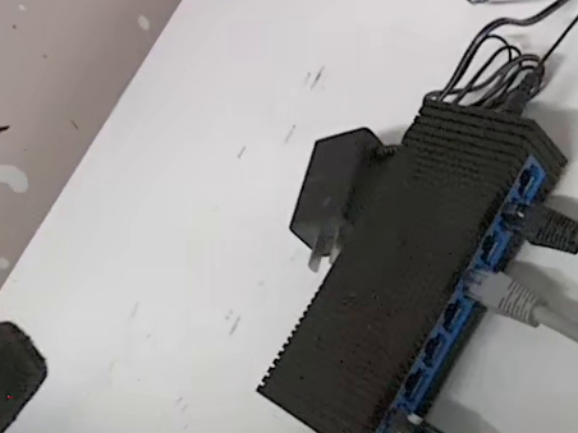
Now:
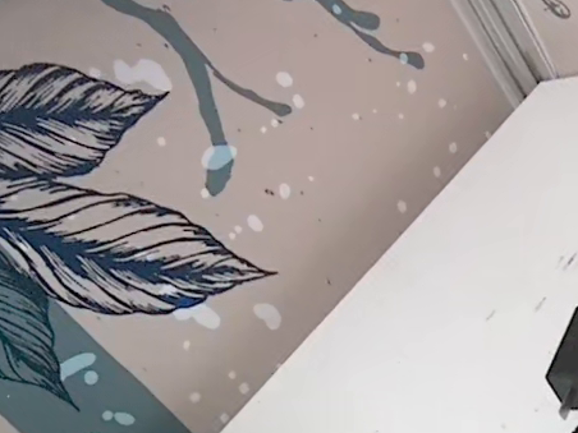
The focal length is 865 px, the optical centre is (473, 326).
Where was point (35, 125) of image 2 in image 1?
out of view
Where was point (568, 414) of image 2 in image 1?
[318, 264]
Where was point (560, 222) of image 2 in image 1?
[304, 30]
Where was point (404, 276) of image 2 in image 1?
[151, 112]
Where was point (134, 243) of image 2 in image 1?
out of view
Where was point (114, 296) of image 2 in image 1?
out of view
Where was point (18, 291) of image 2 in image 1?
out of view
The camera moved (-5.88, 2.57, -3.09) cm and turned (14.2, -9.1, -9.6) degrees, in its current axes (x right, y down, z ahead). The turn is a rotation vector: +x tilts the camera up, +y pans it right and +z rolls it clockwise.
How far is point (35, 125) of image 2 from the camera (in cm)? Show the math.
Match in image 1: out of view, so can't triangulate
Depth ≈ 64.6 cm
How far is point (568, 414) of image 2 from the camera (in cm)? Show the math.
Match in image 1: (318, 264)
Lens distortion: small
Without the rotation = (318, 264) rotated by (-14.2, 9.1, 9.6) degrees = (451, 465)
Parallax in x = 451 - 568 = -117 px
Pixels from centre = 451 - 473 = -22 px
Depth = (focal length * move right - pixels from centre * move ahead) / parallax = (865 * (-5.88) - (-22) * (-3.09)) / (-117) = (-5086.2 - 67.98) / (-117) = -5154.18 / (-117) = 44.1 cm
